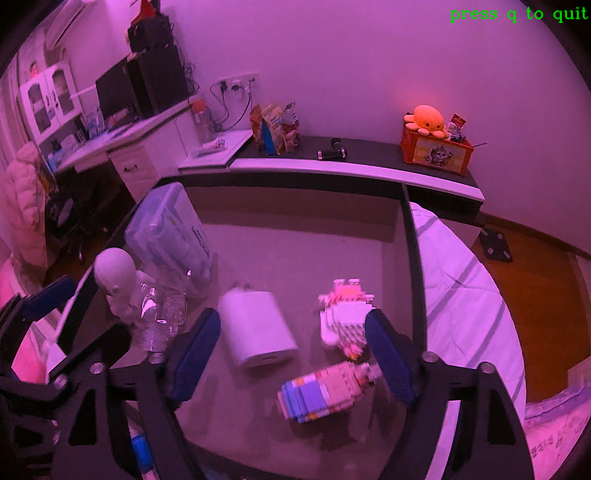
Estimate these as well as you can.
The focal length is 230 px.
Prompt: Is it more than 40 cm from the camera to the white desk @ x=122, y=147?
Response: Yes

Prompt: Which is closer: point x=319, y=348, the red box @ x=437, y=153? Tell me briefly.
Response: Should be point x=319, y=348.

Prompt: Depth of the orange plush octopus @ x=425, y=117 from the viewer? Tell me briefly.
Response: Depth: 69.2 cm.

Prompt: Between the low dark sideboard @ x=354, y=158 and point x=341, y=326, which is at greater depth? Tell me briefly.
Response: Farther: the low dark sideboard @ x=354, y=158

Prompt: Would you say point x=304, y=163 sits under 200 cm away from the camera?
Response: Yes

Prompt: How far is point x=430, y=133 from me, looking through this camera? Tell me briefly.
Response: That's 72.2 cm.

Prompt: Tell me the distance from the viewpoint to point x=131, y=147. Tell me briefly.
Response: It's about 75.3 cm away.

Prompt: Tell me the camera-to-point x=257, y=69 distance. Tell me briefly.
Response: Estimated at 85.8 cm.

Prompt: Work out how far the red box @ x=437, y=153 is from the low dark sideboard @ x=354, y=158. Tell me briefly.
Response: Close to 38.7 cm.

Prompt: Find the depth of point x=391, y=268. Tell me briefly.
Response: 18.8 cm.

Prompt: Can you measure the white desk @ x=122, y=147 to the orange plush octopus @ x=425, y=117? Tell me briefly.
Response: Roughly 134.0 cm.

